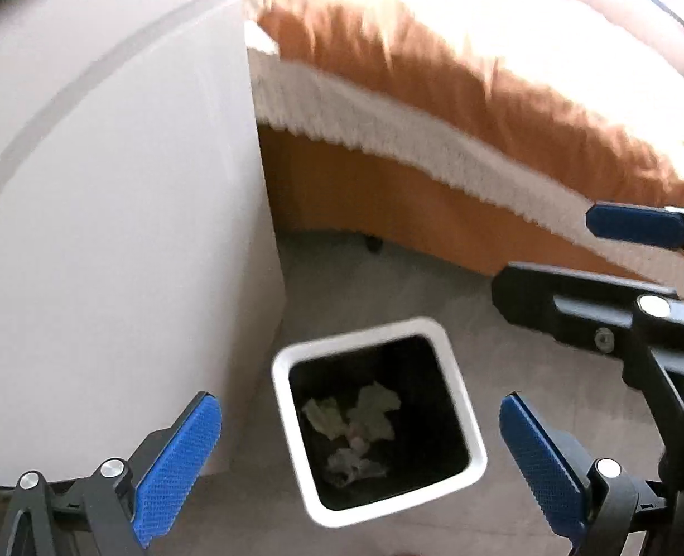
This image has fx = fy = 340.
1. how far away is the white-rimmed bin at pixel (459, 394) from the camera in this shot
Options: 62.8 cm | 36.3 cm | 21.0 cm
36.3 cm
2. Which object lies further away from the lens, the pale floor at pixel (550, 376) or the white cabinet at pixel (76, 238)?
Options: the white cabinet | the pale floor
the pale floor
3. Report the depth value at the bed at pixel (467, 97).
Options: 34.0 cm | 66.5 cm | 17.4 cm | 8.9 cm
34.0 cm
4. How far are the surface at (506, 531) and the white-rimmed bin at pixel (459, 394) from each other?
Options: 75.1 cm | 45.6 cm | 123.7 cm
45.6 cm
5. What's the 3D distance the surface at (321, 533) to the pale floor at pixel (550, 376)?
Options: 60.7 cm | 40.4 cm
60.7 cm
